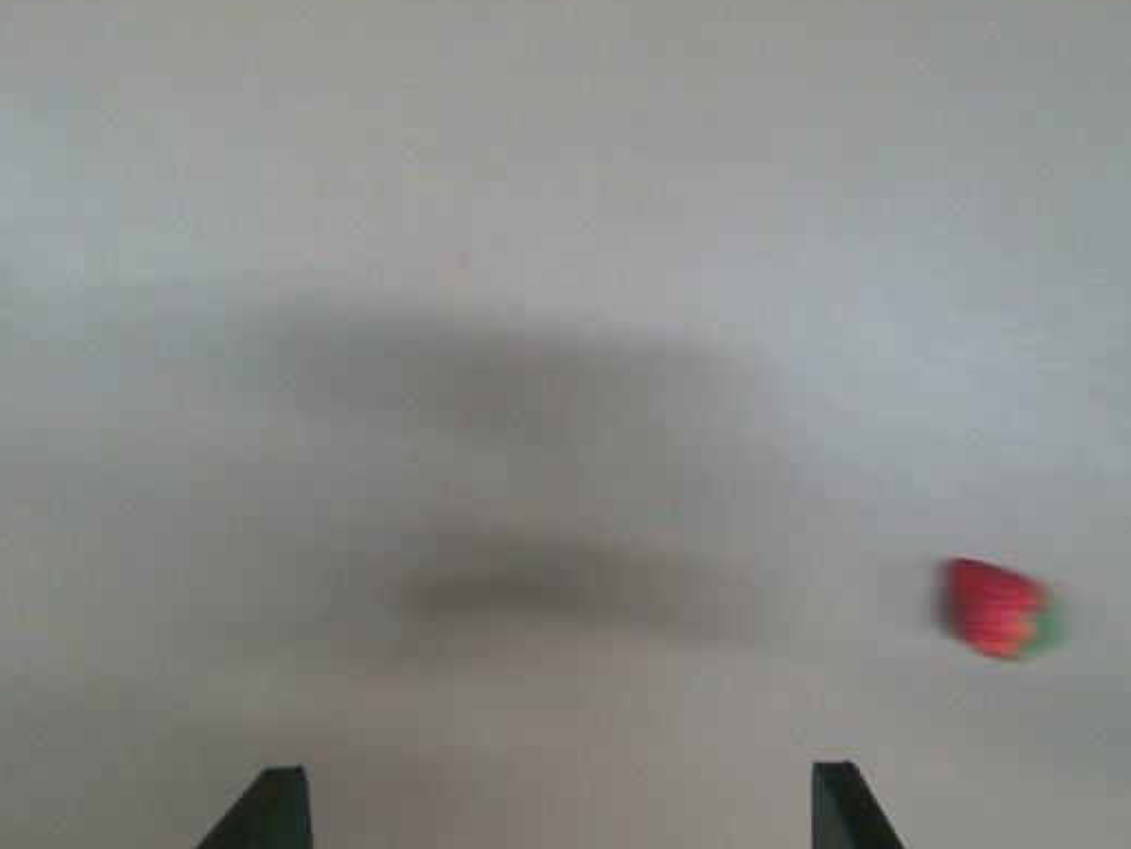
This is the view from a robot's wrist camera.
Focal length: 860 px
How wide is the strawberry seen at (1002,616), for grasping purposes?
3.9 centimeters

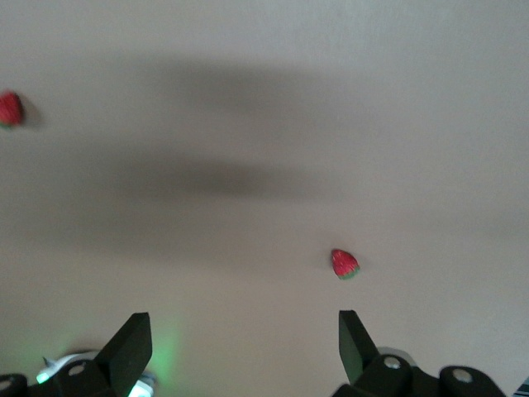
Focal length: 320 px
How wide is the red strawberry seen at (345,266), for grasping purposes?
3.8 centimeters

